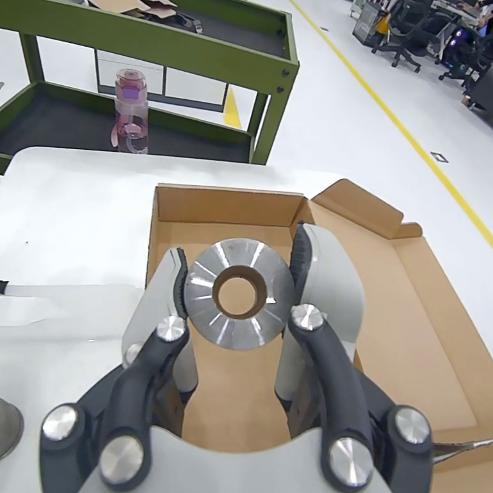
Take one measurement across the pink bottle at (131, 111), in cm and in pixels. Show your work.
Physical size ≈ 7.3 cm
Opposite edges: (116, 111), (148, 111)
Apparent size = 148 - 116 = 32 px
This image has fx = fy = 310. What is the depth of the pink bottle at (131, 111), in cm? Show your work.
Distance = focal length · physical size / apparent size = 310 · 7.3 / 32 = 70.7 cm
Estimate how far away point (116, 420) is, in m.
0.064
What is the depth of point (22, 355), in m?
0.312
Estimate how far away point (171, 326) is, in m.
0.090
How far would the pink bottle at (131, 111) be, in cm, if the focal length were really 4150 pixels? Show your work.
Distance = focal length · physical size / apparent size = 4150 · 7.3 / 32 = 946.7 cm
